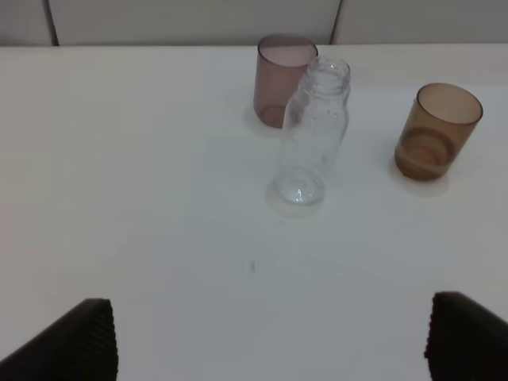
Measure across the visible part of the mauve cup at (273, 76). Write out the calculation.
Real size ~ 10.4 cm
Endpoints: (256, 113), (295, 34)
Size in pixels = sqrt((295 - 256)**2 + (113 - 34)**2) = 88 px
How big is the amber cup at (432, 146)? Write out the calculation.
Real size ~ 10.8 cm
Endpoints: (419, 180), (456, 87)
Size in pixels = sqrt((456 - 419)**2 + (180 - 87)**2) = 100 px
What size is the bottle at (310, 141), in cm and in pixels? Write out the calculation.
Real size ~ 15.4 cm
Endpoints: (299, 204), (327, 58)
Size in pixels = sqrt((327 - 299)**2 + (204 - 58)**2) = 149 px
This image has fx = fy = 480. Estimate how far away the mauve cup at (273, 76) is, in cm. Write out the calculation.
Distance from the camera = focal length * real size / size in pixels = 480 * 10.4 / 88 = 56.7 cm
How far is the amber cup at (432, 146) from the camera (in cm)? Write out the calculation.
Distance from the camera = focal length * real size / size in pixels = 480 * 10.8 / 100 = 51.8 cm
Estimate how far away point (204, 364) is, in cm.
38.4
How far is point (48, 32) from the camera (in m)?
0.667
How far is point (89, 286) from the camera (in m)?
0.423
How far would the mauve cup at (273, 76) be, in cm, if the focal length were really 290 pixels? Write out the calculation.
Distance from the camera = focal length * real size / size in pixels = 290 * 10.4 / 88 = 34.3 cm
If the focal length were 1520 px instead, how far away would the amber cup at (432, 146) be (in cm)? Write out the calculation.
Distance from the camera = focal length * real size / size in pixels = 1520 * 10.8 / 100 = 164.2 cm
